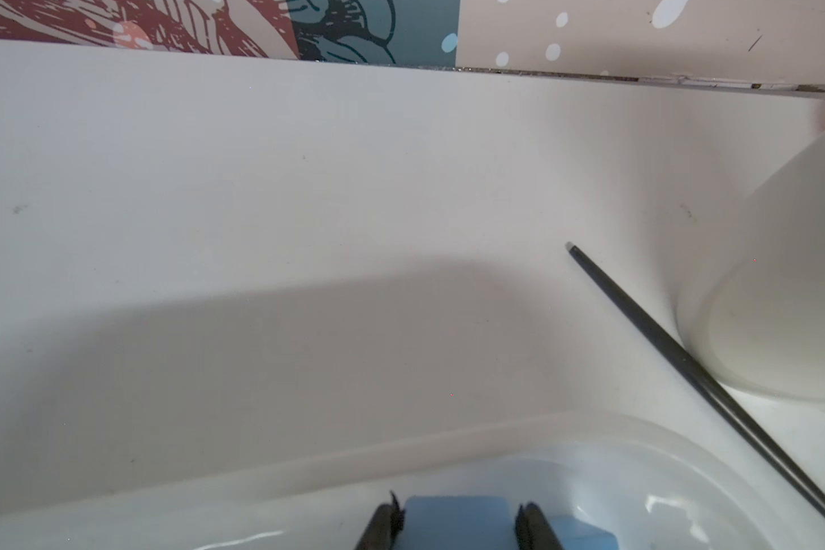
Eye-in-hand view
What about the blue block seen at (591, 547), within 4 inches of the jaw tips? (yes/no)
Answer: Yes
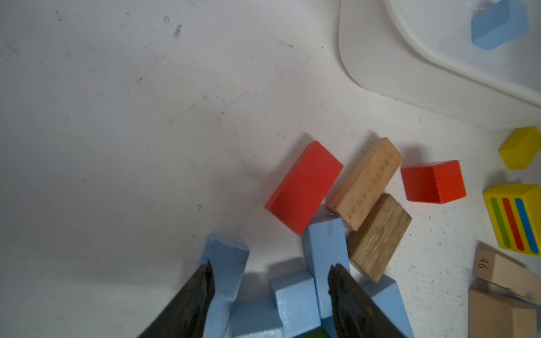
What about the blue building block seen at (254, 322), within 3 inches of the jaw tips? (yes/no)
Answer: Yes
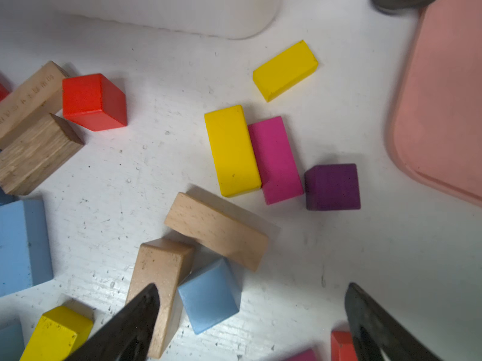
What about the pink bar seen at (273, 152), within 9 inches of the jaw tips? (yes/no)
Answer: Yes
